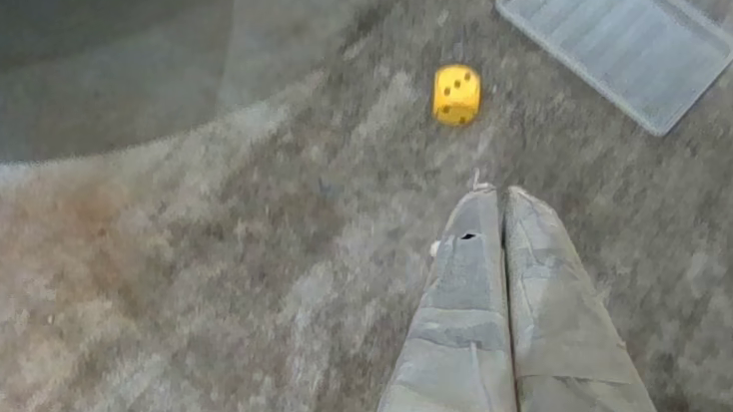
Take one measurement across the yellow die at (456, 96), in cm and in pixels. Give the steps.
Physical span ~ 6.5 cm
Opposite edges: (456, 65), (456, 125)
Span in the image = 125 - 65 = 60 px
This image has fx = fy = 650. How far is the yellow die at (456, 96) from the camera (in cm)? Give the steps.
Depth = focal length * physical span / span in the image = 650 * 6.5 / 60 = 70.4 cm
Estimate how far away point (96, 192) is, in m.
0.69
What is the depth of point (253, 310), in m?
0.66
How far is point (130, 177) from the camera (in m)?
0.70
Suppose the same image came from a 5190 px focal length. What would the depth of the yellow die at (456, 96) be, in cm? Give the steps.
Depth = focal length * physical span / span in the image = 5190 * 6.5 / 60 = 562.2 cm
